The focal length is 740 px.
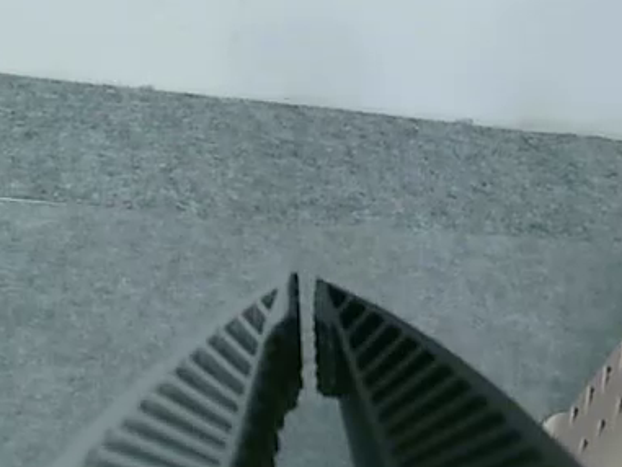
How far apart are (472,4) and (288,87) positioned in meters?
0.129

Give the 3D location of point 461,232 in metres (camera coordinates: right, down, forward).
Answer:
(0.089, 0.000, 0.431)

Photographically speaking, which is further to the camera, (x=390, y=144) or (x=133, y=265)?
(x=390, y=144)

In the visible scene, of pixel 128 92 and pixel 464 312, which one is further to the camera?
pixel 128 92

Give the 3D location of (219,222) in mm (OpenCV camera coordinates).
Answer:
(-49, -6, 398)

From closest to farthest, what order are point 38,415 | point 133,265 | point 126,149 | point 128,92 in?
1. point 38,415
2. point 133,265
3. point 126,149
4. point 128,92

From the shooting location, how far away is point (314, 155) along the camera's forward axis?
451 mm

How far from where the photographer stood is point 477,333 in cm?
38.1

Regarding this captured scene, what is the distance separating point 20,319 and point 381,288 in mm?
172

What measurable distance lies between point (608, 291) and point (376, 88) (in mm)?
194

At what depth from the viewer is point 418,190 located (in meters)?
0.450

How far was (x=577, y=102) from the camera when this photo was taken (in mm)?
512

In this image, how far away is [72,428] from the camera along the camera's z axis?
0.308 meters

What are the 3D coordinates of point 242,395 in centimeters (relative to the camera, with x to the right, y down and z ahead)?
(-0.9, 2.1, 10.1)

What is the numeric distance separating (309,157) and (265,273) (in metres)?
0.098

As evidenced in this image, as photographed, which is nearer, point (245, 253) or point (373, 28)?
point (245, 253)

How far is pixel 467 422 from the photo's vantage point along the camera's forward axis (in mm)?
94

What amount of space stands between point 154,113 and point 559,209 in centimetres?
26.1

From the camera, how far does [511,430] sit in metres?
0.092

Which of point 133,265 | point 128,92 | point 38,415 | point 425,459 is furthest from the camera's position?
point 128,92

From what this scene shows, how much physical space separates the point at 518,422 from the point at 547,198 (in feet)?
1.313

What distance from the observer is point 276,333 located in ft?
0.379

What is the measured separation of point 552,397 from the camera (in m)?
0.363
